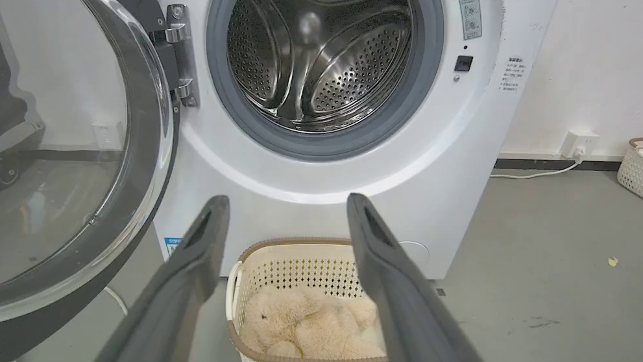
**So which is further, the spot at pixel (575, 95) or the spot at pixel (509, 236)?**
The spot at pixel (575, 95).

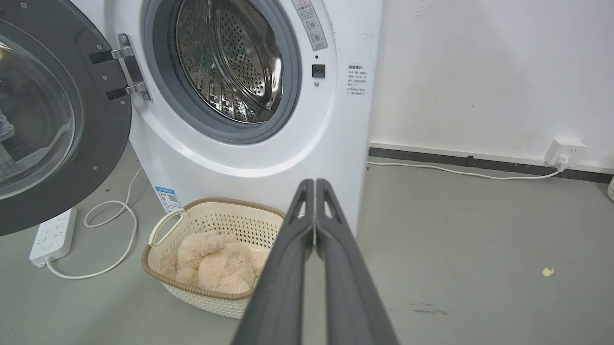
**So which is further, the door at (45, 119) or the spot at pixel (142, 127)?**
The spot at pixel (142, 127).

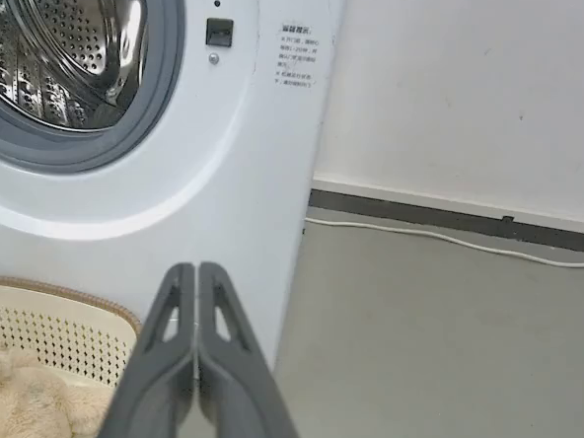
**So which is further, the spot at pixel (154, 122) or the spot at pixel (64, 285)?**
The spot at pixel (64, 285).

